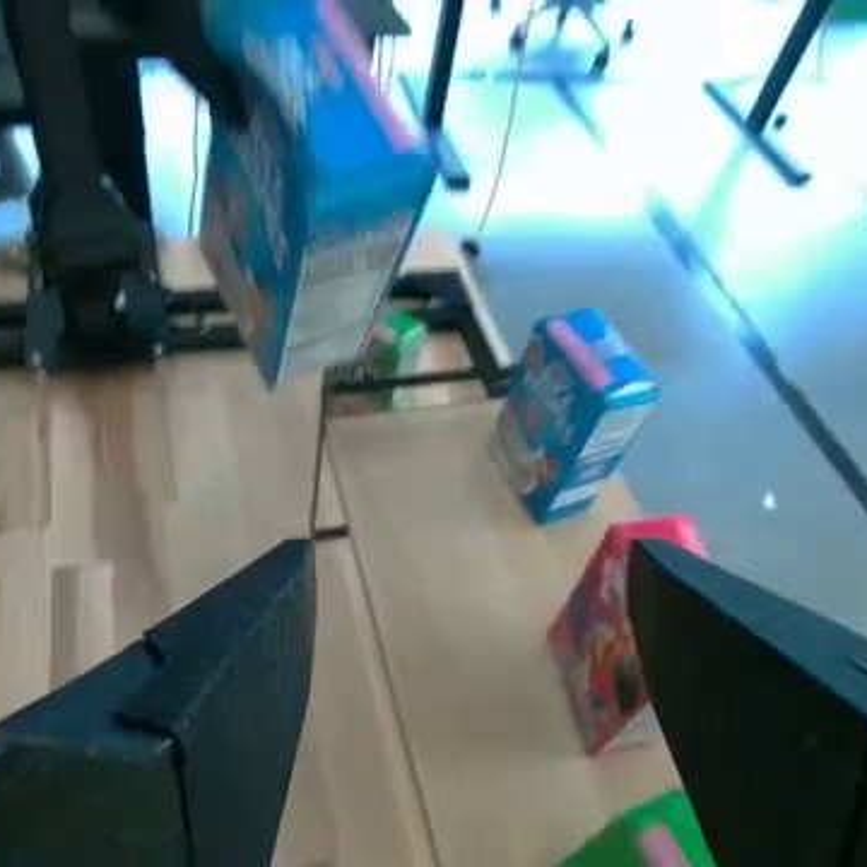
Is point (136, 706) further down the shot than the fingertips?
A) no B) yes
B) yes
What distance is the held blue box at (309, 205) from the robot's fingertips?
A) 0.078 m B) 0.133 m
B) 0.133 m
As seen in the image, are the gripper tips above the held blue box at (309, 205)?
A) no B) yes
A) no
